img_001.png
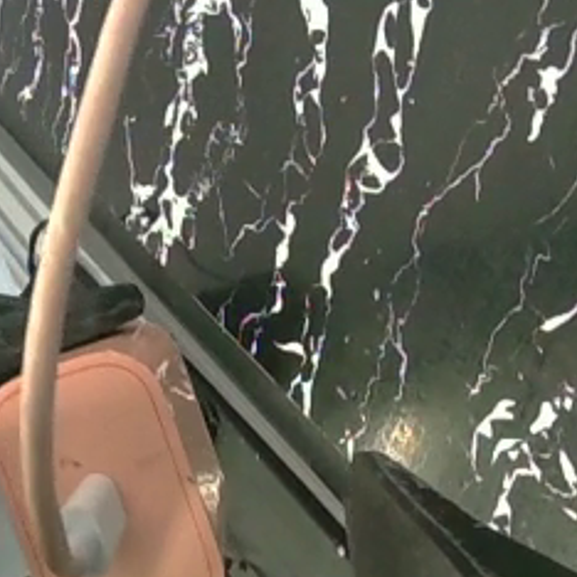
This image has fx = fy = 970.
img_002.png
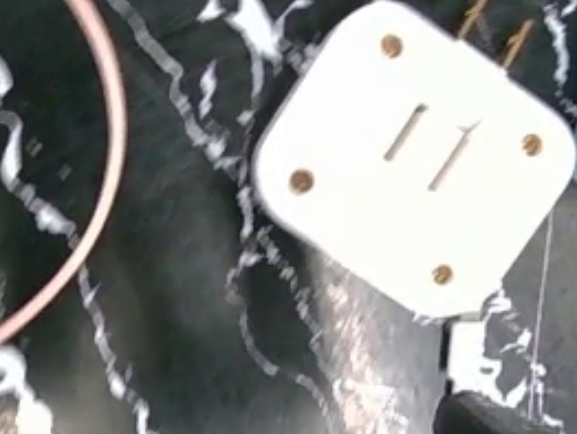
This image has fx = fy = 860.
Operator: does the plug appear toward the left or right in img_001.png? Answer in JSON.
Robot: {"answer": "left"}
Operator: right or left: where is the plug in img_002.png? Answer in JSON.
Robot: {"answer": "right"}
